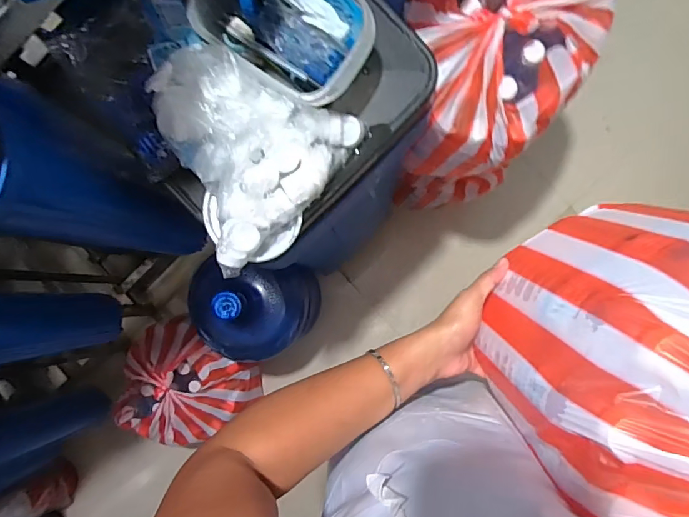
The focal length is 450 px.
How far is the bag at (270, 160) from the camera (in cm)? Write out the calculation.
Edges: (150, 78), (314, 201)
Physical span ~ 21.8 cm
Span in pixels = sqrt((314 - 150)**2 + (201 - 78)**2) = 205 px
Depth = focal length * physical span / span in pixels = 450 * 21.8 / 205 = 47.9 cm
